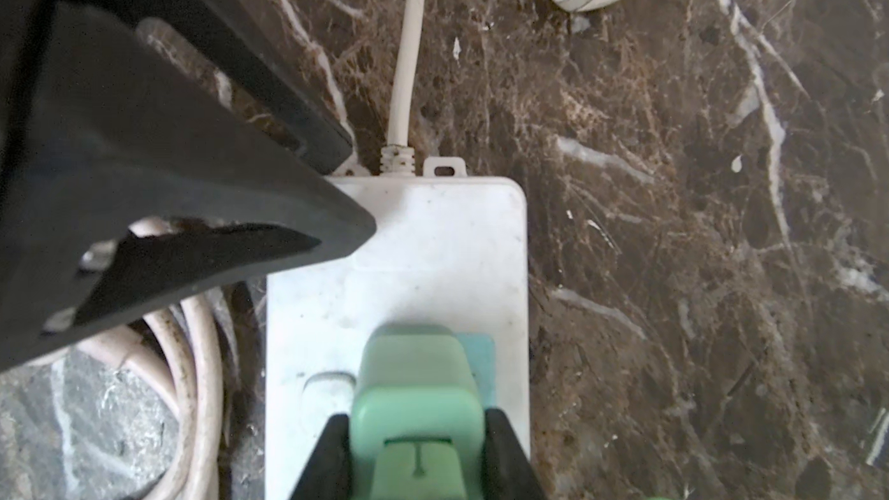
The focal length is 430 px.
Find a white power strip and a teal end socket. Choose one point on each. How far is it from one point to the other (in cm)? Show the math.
White power strip: pixel (441, 267), depth ≈ 12.6 cm
Teal end socket: pixel (415, 413), depth ≈ 7.9 cm
Offset in the image plane ≈ 1.9 cm
Depth offset = 12.6 − 7.9 = 4.7 cm
Distance = √(offset in the image plane² + depth offset²) = √(1.9² + 4.7²) = 5.1 cm
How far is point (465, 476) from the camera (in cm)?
7.8
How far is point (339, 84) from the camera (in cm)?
15.7
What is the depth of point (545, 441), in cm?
15.9
